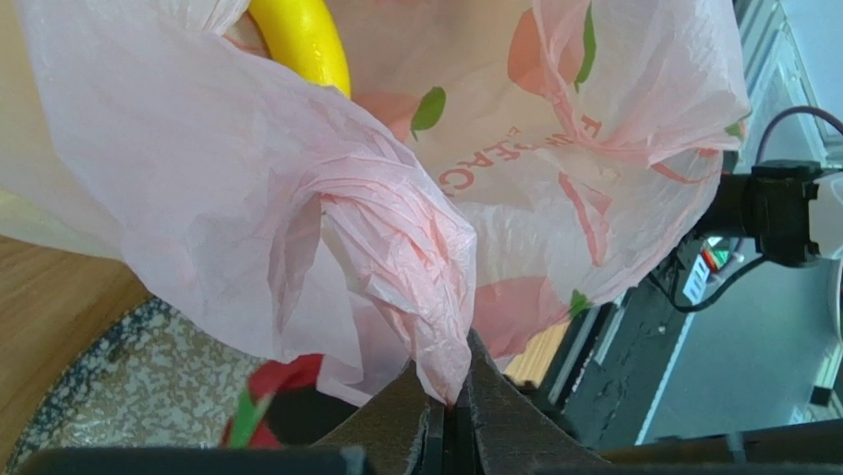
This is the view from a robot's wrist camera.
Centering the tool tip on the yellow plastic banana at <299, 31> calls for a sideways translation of 79 millimeters left.
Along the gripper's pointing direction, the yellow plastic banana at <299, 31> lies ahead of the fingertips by 200 millimeters.
